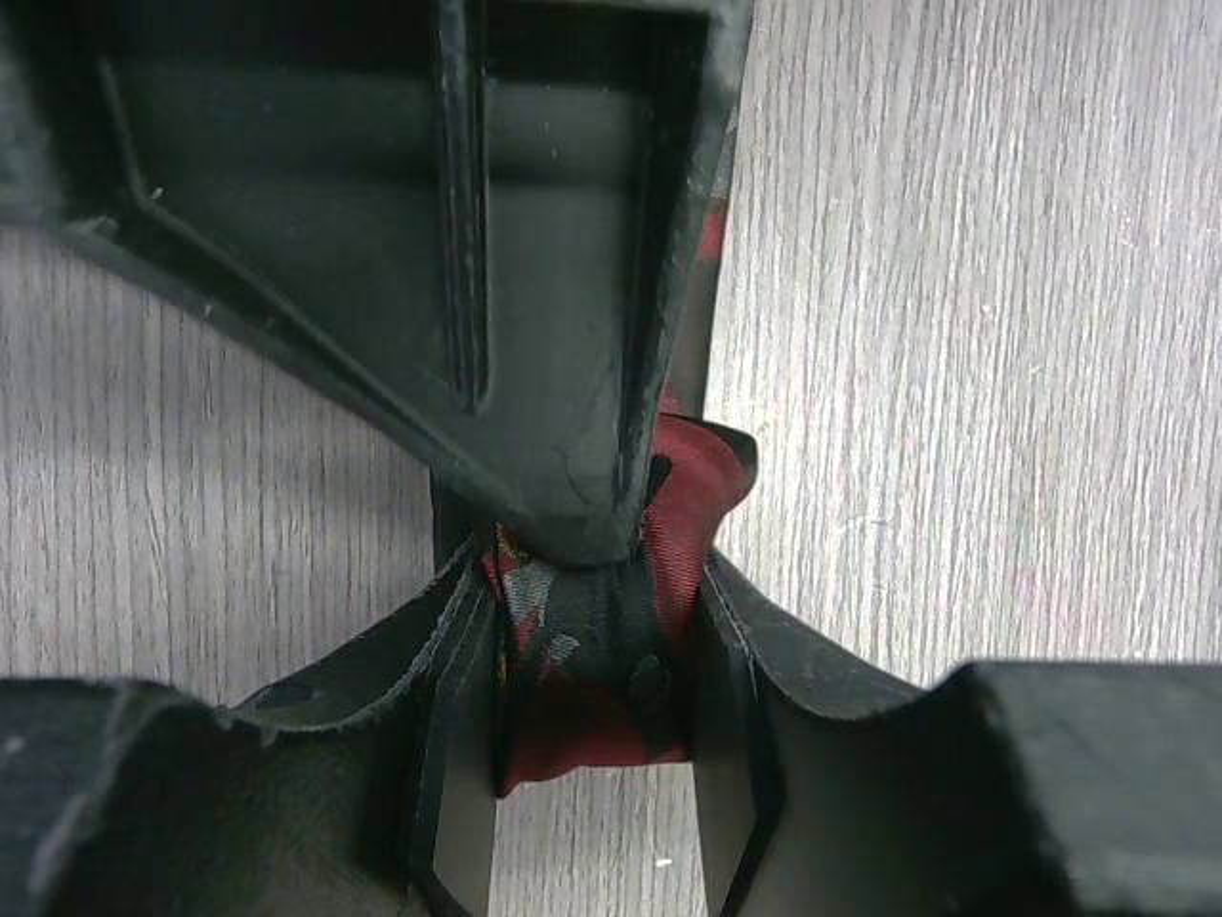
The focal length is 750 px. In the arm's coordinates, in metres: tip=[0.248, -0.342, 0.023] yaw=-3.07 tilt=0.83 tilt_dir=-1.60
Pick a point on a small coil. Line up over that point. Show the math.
Small coil: at (594, 671)
Where the gripper would land: (595, 554)
Gap right in the picture ≈ -0.004 m
Gap up in the picture ≈ -0.012 m
Picture right, in the arm's axes = (cos(yaw), sin(yaw)) = (cos(-3.07), sin(-3.07)) = (-0.997, -0.072)
Picture up, in the arm's axes = (-sin(yaw), cos(yaw)) = (0.072, -0.997)
Move = gap right × picture right + gap up × picture up = -0.004 × (-0.997, -0.072) + (-0.012) × (0.072, -0.997) = (0.003, 0.012) m
New position = tip + move = (0.248, -0.342) + (0.003, 0.012) = (0.251, -0.330) m
Length of the move = √(0.003² + 0.012²) = 0.012 m
Lined up before moving (within 0.02 m)? 0.012 < 0.02, so yes
